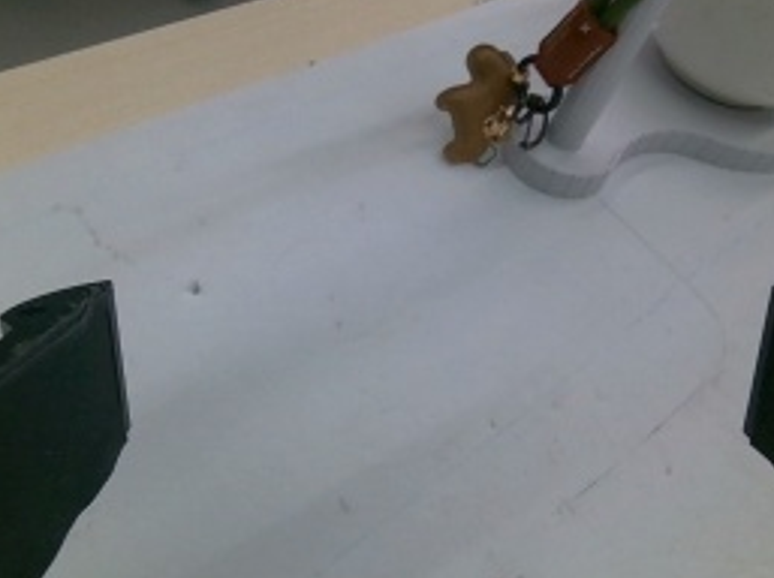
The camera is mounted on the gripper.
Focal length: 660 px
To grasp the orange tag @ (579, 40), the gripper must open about 0.022 m.
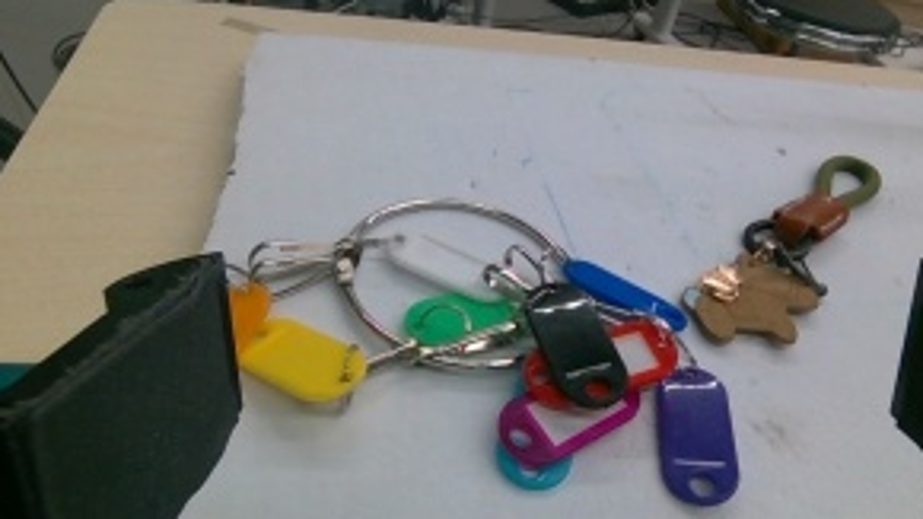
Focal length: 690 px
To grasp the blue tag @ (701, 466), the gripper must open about 0.022 m.
